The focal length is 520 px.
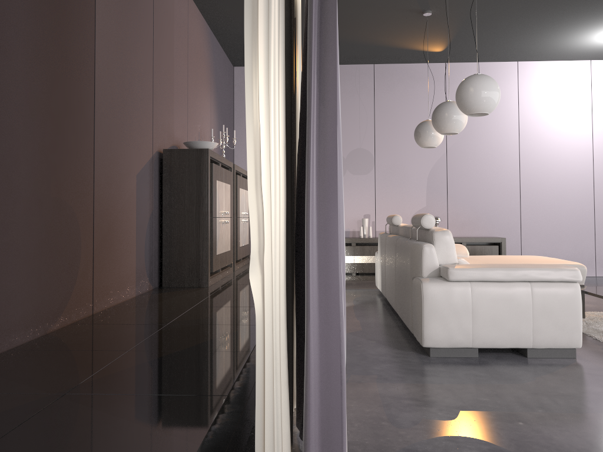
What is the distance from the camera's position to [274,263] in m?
1.37

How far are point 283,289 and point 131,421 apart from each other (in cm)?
55

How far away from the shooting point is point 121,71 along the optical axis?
11.0 ft

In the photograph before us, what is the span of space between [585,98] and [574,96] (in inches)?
6.2

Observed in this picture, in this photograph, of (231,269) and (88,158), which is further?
(231,269)

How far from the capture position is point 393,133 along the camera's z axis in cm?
734

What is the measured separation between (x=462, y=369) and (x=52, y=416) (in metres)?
2.15

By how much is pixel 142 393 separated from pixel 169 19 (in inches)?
140

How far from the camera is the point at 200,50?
5490 mm

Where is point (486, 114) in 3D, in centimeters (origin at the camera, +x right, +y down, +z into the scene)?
(133, -62, 376)

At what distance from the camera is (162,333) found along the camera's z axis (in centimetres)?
241

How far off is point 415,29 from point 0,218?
5.09 meters

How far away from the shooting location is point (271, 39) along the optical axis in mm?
1389

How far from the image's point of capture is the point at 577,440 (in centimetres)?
194

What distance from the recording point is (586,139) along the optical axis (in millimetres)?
7218

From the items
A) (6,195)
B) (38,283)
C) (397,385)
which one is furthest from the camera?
(397,385)

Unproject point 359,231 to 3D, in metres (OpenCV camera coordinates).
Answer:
(0.81, 0.43, 7.32)

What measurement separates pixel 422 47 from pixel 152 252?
4.49 m

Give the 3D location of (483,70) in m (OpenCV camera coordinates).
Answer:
(2.56, -1.82, 7.31)

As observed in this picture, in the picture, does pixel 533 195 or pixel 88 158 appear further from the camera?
pixel 533 195

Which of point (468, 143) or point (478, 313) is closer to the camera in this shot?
point (478, 313)

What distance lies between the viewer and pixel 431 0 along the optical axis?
521 cm

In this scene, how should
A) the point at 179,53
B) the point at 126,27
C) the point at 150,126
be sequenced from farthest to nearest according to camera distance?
1. the point at 179,53
2. the point at 150,126
3. the point at 126,27
